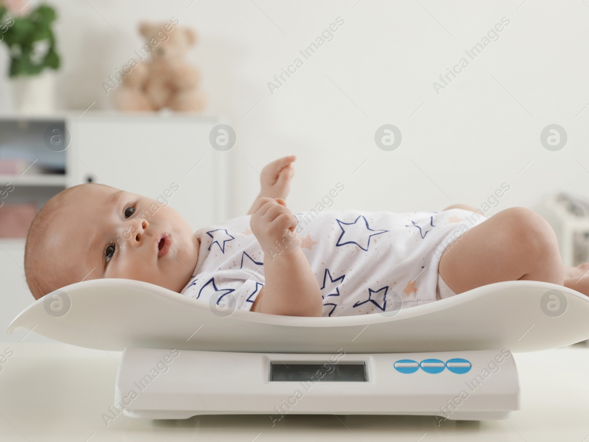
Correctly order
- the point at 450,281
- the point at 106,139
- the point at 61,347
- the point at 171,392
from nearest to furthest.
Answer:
1. the point at 171,392
2. the point at 450,281
3. the point at 61,347
4. the point at 106,139

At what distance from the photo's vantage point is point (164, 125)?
219cm

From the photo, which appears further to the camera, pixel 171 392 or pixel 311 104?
pixel 311 104

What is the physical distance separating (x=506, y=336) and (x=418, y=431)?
14 centimetres

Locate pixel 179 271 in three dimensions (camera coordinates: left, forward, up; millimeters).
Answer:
(186, 841, -83)

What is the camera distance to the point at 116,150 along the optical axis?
7.19ft

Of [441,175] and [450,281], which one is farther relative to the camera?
[441,175]

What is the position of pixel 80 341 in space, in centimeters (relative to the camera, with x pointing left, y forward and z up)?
(26, 63, -15)

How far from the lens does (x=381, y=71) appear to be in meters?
2.42

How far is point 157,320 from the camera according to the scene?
54 cm

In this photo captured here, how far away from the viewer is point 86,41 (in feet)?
8.45

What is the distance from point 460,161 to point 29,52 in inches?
79.5

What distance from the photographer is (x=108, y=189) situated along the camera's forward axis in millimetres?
898

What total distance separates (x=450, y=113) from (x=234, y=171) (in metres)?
1.06

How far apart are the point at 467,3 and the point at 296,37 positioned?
82cm

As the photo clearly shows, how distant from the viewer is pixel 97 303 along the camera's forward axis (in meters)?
0.53

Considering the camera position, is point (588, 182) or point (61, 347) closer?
point (61, 347)

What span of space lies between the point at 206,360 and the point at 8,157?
7.03ft

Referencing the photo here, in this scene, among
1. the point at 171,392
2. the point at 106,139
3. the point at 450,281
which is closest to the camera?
the point at 171,392

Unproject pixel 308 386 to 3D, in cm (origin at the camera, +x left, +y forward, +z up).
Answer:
(-1, 53, -17)

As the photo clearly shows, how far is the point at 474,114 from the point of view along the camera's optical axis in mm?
2382

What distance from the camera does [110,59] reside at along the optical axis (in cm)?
256

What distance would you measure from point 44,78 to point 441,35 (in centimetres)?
186
